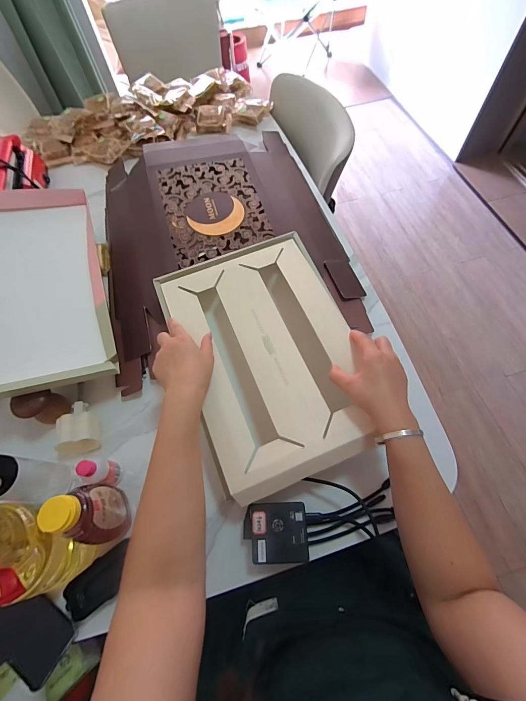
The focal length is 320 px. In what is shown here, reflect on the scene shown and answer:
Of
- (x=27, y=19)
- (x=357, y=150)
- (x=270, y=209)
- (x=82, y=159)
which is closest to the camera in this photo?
(x=270, y=209)

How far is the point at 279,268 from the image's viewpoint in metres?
0.57

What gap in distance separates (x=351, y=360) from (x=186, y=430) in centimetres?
26.1

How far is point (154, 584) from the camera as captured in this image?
30.8cm

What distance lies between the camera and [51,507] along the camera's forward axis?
1.235ft

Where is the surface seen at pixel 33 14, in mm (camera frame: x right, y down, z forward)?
(-868, -1273, 1207)

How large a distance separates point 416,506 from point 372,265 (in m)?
1.37

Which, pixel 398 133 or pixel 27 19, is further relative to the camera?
pixel 398 133

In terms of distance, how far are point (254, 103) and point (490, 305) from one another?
4.216 feet

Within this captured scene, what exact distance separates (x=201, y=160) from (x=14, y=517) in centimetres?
80.2

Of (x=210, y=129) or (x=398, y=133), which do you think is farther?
(x=398, y=133)

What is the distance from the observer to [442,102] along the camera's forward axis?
6.202 feet

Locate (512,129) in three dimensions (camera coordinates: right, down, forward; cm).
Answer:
(132.2, -117.2, 168.9)

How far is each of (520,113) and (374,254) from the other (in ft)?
3.48

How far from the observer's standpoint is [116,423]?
570mm

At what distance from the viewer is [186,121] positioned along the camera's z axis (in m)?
0.92

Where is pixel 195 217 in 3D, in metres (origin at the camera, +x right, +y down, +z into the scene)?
(-0.151, -0.299, 0.715)

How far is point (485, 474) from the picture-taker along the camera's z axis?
1.14 metres

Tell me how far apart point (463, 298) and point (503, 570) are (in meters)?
1.05

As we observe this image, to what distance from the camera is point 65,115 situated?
2.937 ft

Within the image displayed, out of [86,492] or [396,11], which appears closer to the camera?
[86,492]

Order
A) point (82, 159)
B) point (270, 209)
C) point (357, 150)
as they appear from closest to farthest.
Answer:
point (270, 209)
point (82, 159)
point (357, 150)

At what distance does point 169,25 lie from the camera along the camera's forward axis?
125.2 centimetres
